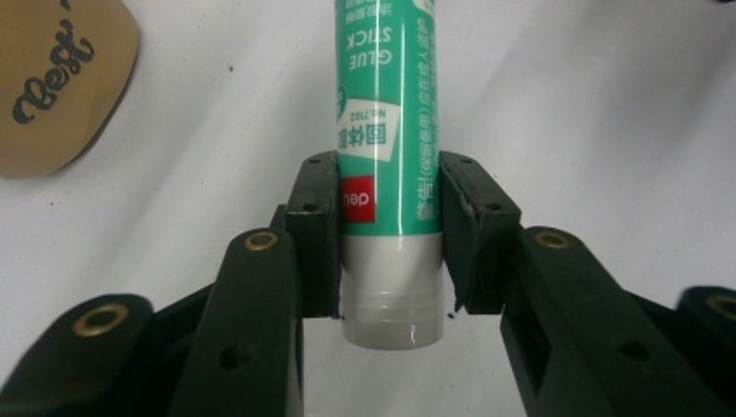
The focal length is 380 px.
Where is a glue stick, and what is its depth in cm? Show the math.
Location: (387, 75)
Opposite edges: (341, 175), (437, 173)
Apparent size = √((437 - 341)² + (175 - 173)²) = 96 px
Physical size ≈ 2.4 cm
Depth = focal length · physical size / apparent size = 380 · 2.4 / 96 = 9.5 cm
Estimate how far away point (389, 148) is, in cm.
9.0
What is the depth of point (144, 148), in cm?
14.5
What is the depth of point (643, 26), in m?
0.151
